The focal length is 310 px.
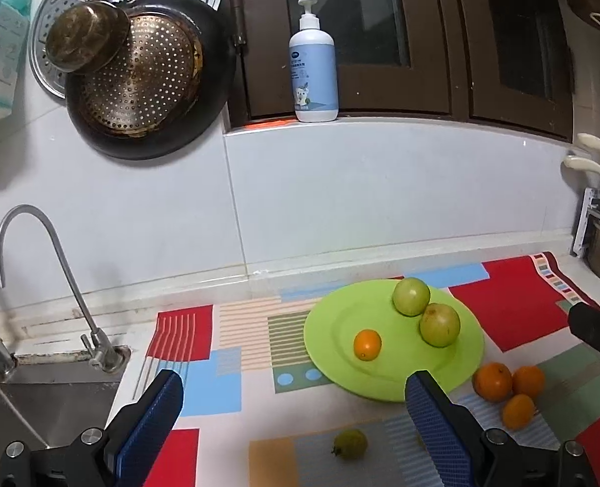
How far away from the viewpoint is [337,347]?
33.0 centimetres

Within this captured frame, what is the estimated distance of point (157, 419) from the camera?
2.98 inches

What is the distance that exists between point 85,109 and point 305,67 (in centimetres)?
27.6

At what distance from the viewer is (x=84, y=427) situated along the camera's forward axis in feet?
0.86

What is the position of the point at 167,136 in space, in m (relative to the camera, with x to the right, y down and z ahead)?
(-0.155, -0.133, 0.329)

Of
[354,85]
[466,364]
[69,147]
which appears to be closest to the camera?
[466,364]

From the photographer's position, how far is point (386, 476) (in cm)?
19.0

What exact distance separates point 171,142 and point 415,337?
1.245 feet

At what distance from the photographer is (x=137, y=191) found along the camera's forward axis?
0.37 metres

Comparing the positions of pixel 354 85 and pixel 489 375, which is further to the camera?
pixel 354 85

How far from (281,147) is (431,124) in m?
0.22

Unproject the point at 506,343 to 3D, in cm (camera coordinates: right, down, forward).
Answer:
(26.5, 11.6, 31.0)

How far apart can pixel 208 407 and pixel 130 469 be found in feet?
0.82

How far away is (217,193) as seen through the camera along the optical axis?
15.48 inches

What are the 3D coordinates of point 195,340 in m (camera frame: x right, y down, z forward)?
(-0.138, 0.125, 0.374)

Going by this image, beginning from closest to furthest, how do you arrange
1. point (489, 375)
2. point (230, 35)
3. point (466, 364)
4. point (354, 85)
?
point (489, 375)
point (466, 364)
point (230, 35)
point (354, 85)

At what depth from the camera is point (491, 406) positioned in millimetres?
232

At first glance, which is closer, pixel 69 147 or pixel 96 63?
pixel 96 63

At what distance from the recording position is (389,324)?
367mm

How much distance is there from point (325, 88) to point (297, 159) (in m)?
0.10

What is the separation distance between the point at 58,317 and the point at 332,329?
464 mm

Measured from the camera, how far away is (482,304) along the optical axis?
0.39 meters

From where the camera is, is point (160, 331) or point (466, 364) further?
point (160, 331)
